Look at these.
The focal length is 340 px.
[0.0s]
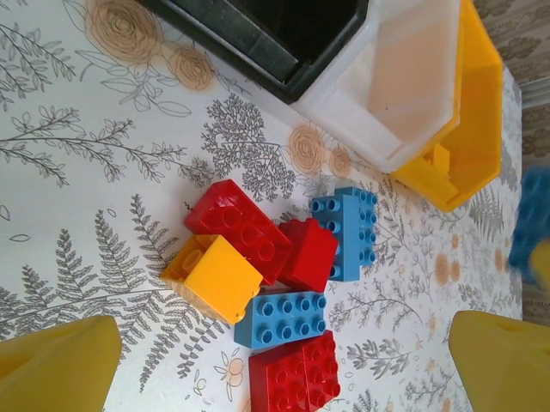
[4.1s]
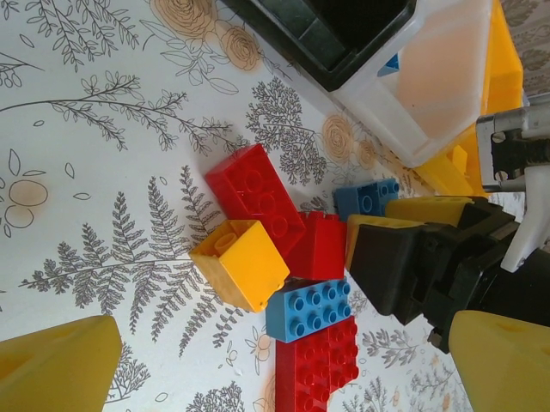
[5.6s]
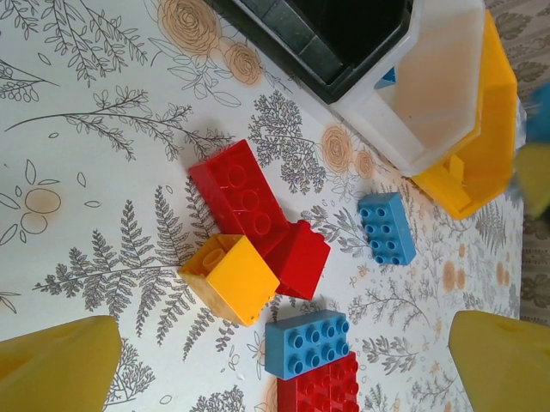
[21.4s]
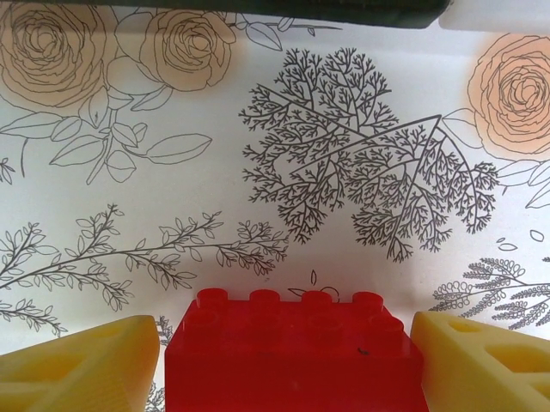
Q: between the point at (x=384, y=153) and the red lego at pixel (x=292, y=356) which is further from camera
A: the point at (x=384, y=153)
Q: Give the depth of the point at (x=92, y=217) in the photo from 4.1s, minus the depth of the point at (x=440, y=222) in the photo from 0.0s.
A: -26.5 cm
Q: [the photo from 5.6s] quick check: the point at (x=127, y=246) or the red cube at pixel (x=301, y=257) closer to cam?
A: the point at (x=127, y=246)
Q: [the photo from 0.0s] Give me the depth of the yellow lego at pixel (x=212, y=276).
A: 17.1 cm
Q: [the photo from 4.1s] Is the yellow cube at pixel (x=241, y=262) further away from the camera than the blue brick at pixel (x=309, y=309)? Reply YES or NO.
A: NO
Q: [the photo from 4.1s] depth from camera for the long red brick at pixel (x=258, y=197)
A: 18.7 cm
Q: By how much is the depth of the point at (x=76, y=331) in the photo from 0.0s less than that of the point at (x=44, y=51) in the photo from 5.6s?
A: 6.8 cm
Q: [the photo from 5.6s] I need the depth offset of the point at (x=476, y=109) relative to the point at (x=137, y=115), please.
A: 11.5 cm
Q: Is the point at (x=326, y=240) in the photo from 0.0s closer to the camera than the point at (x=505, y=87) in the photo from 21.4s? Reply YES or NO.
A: NO
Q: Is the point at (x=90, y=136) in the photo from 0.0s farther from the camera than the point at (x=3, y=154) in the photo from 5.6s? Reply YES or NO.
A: YES
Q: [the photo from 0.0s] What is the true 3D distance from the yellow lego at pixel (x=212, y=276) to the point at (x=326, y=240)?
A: 8.9 cm
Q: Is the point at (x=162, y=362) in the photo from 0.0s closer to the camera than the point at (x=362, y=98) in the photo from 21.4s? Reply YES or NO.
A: NO
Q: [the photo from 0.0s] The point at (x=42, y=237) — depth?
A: 15.0 cm
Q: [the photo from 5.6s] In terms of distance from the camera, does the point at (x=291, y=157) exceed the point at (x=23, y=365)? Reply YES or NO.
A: YES
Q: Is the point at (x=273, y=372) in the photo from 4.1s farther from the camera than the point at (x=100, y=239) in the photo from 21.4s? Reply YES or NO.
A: YES
